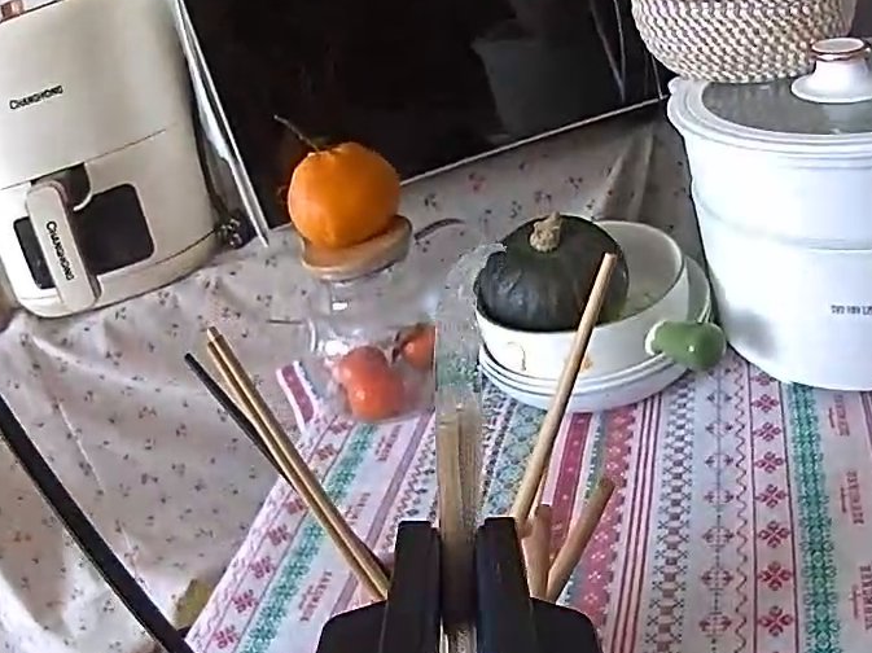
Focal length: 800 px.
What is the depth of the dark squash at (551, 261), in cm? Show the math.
Real size ≈ 7.7 cm
Endpoints: (551, 214), (551, 331)
Apparent size = 331 − 214 = 117 px
Depth = focal length × real size ÷ apparent size = 800 × 7.7 ÷ 117 = 52.6 cm
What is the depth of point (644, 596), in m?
0.40
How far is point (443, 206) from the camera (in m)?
0.72
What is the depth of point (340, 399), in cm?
61.8
